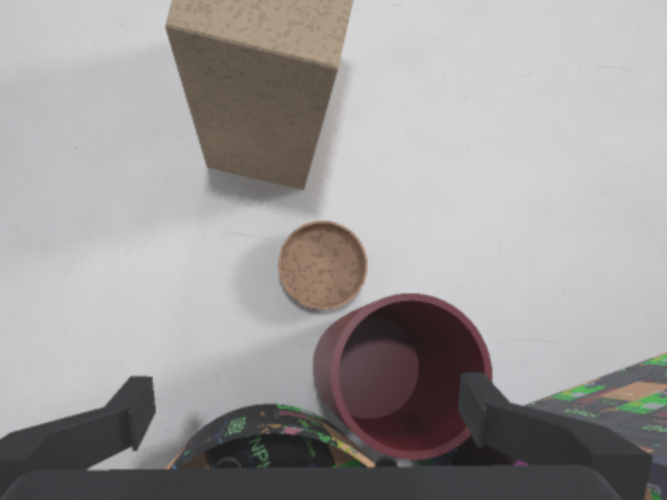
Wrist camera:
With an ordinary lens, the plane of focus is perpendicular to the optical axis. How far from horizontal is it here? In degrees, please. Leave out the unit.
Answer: 12
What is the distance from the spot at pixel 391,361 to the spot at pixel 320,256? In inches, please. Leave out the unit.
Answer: 3
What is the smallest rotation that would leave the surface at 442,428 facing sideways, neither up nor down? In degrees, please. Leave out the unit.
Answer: 0
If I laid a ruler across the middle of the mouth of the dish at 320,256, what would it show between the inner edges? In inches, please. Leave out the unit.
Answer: 2
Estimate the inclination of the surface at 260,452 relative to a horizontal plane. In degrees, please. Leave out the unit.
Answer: 0
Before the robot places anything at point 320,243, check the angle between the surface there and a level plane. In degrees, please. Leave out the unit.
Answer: 0
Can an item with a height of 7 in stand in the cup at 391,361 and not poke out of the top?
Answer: no
